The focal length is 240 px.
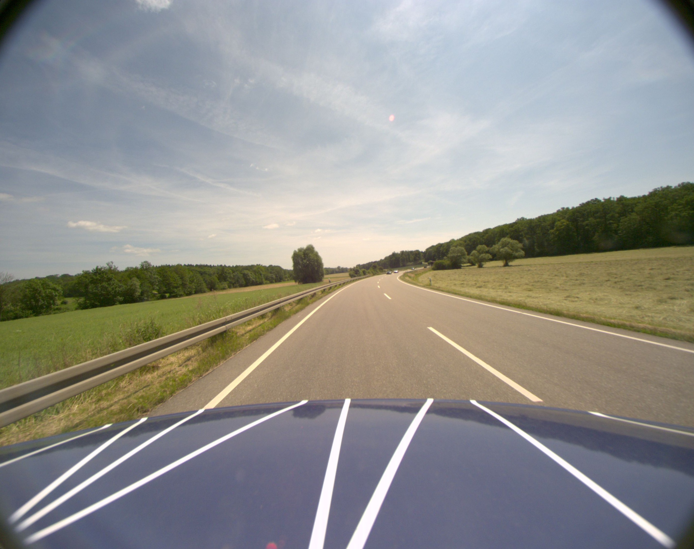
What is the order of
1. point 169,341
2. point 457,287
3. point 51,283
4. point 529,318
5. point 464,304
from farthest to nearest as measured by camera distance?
point 51,283
point 457,287
point 464,304
point 529,318
point 169,341

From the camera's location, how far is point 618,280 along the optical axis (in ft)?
82.4

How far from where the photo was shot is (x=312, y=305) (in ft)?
44.7

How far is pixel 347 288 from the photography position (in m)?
28.5

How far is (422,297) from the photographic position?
52.9 ft

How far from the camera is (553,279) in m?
32.6

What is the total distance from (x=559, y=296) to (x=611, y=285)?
7.01 meters

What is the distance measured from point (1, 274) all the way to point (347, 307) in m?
99.1

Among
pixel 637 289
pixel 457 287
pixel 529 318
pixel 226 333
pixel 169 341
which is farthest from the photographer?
pixel 457 287

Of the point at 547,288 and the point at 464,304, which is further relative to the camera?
the point at 547,288

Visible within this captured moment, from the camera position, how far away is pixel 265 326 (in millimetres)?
8009

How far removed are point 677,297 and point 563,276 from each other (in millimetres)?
26181

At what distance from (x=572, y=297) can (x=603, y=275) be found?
71.1 feet

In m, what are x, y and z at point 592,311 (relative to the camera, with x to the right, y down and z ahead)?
(12.07, 1.71, 12.06)

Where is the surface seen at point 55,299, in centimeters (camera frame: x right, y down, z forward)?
(-8298, 634, 6904)

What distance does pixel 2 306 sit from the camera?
61362 millimetres

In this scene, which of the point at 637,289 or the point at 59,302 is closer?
the point at 637,289

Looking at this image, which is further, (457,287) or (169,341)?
(457,287)

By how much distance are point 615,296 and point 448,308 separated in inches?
560

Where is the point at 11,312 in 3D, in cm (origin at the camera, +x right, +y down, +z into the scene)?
(-8485, 887, 6147)

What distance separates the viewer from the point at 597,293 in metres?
17.1

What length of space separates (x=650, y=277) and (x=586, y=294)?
1480 cm

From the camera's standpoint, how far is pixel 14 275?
61.8 m
